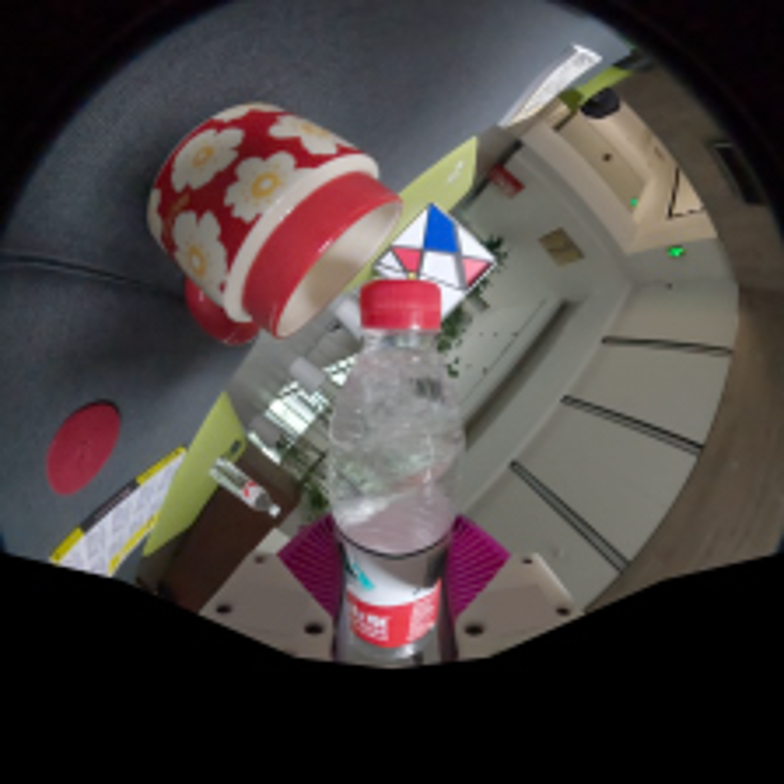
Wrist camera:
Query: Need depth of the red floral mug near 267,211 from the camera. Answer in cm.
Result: 7.4 centimetres
